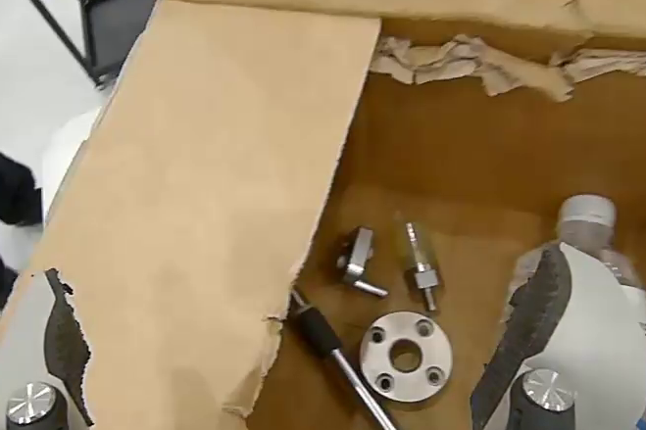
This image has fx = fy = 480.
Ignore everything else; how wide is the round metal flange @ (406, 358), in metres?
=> 0.060 m.
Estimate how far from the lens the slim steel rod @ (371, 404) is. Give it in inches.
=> 11.5 in.
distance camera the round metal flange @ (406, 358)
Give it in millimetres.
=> 310 mm.
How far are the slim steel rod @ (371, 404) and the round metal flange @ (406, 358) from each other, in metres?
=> 0.039 m.
